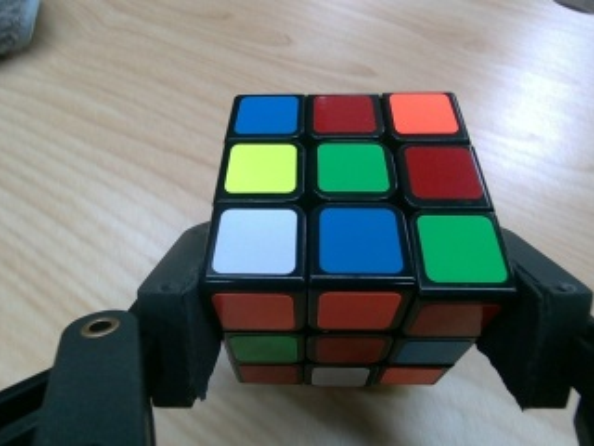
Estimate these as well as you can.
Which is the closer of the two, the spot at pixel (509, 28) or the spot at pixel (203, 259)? The closer one is the spot at pixel (203, 259).
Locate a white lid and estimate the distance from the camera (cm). The camera can't see the white lid from here.
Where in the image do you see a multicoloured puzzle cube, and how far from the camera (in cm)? (355, 186), 8.0 cm
